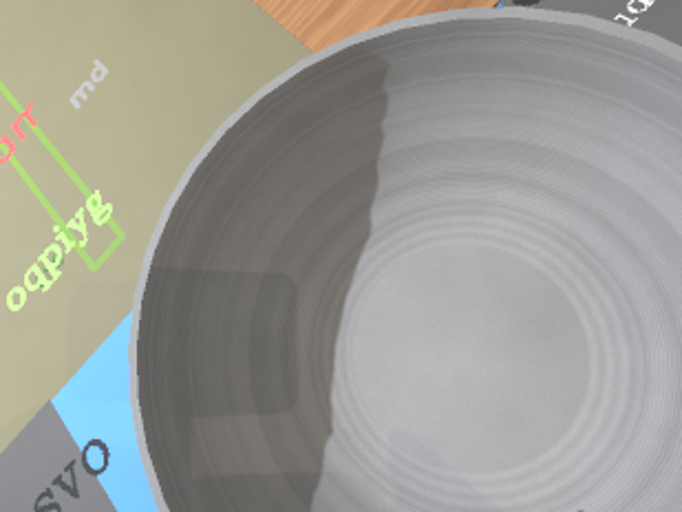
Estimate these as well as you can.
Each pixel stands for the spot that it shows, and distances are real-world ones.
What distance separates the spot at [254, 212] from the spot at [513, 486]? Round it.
About 4in, straight-line.
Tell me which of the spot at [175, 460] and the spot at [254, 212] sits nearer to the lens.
The spot at [175, 460] is closest.
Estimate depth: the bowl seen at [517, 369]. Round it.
It's 8in away.
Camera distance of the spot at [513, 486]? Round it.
That's 8in.
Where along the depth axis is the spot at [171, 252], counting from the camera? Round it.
8in from the camera.
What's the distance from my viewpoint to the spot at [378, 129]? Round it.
Roughly 9in from the viewpoint.
